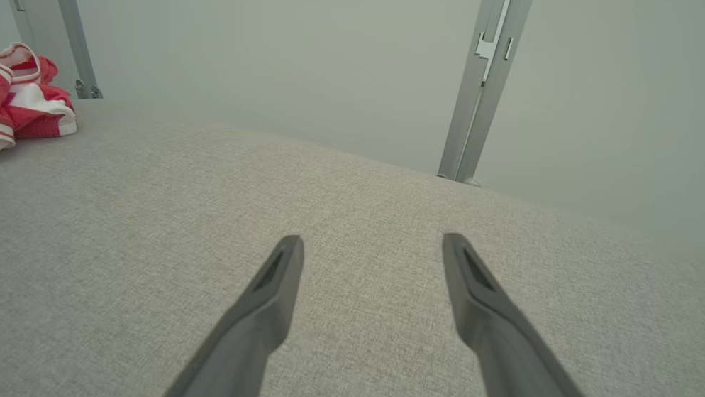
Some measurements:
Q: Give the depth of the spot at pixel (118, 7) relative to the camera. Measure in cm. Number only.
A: 72.4
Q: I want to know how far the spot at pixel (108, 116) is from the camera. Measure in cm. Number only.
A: 43.2
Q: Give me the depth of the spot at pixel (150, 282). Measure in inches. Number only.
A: 8.7
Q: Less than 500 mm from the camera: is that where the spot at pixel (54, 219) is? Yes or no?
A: Yes.
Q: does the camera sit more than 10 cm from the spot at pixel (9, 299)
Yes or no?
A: Yes.
